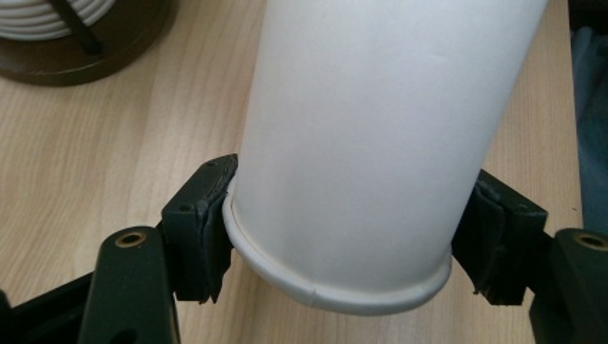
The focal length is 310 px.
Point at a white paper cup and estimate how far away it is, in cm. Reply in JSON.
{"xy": [385, 78], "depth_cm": 5.3}
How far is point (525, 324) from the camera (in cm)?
15.7
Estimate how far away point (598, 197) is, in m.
0.181
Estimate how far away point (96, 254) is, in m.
0.133
